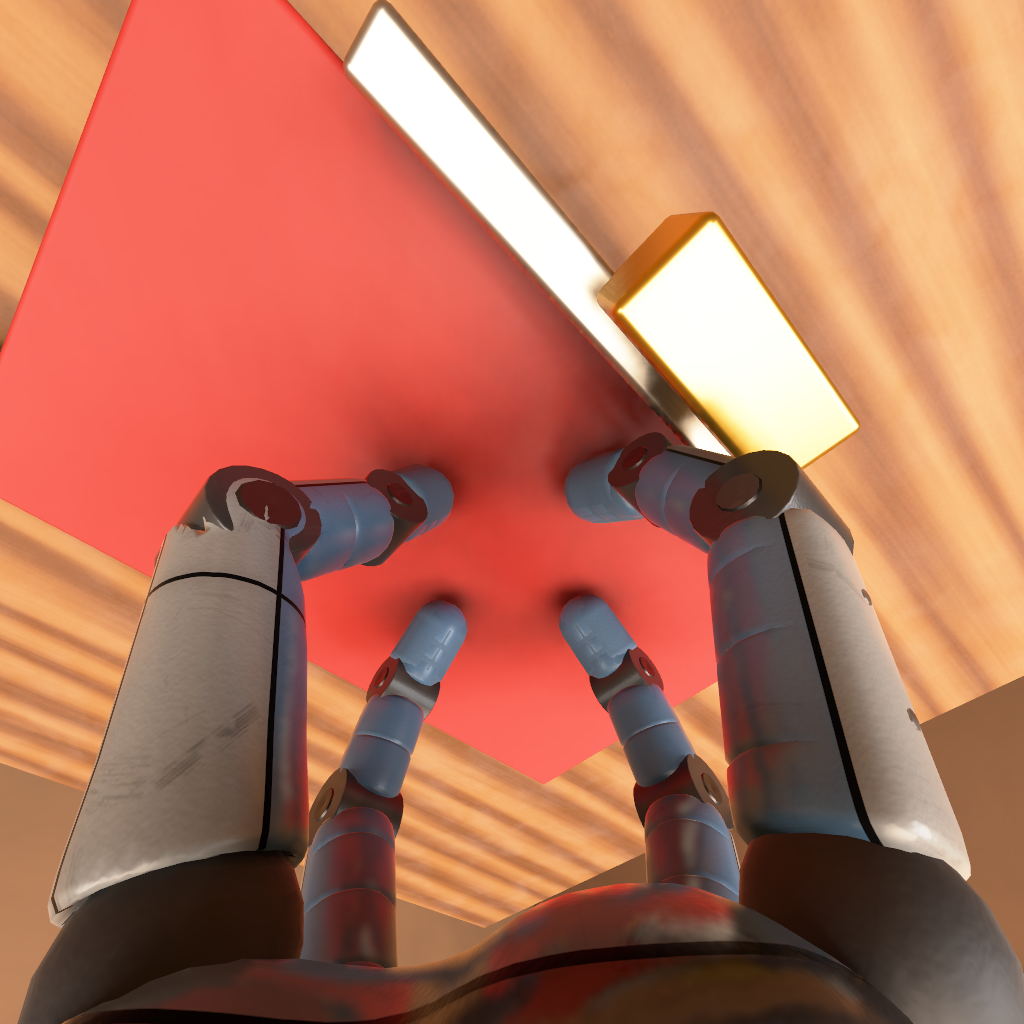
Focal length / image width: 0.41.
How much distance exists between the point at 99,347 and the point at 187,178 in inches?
1.88

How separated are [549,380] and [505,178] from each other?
0.047 m

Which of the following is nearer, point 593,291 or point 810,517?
point 810,517

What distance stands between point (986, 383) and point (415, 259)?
0.301m

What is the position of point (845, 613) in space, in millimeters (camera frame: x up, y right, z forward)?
(-11, 37, 50)

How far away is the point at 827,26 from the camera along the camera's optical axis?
166mm

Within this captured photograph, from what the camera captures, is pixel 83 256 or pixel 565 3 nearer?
pixel 83 256

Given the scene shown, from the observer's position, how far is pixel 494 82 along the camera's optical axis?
0.171 m

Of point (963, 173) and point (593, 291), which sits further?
point (963, 173)

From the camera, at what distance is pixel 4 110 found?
17.3cm

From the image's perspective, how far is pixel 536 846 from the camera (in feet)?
1.543

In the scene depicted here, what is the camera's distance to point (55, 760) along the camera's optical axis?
37.9 centimetres

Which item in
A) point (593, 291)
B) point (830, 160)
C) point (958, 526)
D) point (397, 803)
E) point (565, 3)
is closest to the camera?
point (593, 291)

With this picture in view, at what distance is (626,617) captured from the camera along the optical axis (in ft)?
0.523

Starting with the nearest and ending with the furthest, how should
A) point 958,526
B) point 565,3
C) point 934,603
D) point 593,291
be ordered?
point 593,291 → point 565,3 → point 958,526 → point 934,603

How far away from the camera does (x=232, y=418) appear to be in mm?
120

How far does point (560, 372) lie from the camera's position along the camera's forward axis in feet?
0.381

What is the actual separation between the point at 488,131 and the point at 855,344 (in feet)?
0.753

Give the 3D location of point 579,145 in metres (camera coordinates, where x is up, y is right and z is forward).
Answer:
(0.149, 0.027, 0.181)

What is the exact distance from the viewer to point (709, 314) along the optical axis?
0.237 ft

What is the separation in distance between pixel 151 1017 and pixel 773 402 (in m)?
0.100

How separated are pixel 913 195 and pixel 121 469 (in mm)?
316

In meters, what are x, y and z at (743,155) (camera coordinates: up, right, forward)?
(0.147, 0.095, 0.184)
